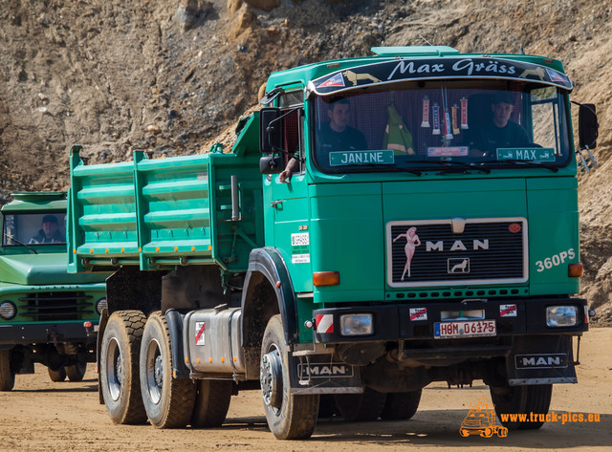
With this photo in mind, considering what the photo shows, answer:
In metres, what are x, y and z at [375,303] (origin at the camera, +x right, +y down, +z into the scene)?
(0.58, 0.64, 17.96)

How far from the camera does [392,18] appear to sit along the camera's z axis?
7502cm

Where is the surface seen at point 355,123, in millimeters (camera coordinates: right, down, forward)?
(413, -858, 18089)

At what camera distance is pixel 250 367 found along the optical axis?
20517mm

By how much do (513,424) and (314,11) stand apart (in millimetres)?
55192

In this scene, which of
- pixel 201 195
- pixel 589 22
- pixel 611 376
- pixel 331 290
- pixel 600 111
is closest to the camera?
pixel 331 290

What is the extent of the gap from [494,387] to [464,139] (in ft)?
10.0

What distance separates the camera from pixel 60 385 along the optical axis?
36.1 meters

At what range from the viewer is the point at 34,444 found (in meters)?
19.8

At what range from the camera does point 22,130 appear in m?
72.2

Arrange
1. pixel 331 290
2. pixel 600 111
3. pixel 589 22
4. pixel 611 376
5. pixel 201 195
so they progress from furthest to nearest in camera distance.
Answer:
pixel 589 22
pixel 600 111
pixel 611 376
pixel 201 195
pixel 331 290

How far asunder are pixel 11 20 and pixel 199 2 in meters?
6.82

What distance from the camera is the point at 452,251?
17.9m

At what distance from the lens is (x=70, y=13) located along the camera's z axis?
3072 inches

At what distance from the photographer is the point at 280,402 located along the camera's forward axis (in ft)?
63.3

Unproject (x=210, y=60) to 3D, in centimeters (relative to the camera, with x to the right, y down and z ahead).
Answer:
(-324, -563, 7348)

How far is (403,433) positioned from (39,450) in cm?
394

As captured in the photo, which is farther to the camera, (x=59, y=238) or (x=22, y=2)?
(x=22, y=2)

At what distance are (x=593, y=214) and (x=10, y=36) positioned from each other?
109 ft

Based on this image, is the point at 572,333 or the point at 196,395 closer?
the point at 572,333

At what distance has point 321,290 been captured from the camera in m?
17.7

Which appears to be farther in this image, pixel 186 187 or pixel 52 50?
pixel 52 50

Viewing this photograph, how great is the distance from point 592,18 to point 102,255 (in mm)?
42798
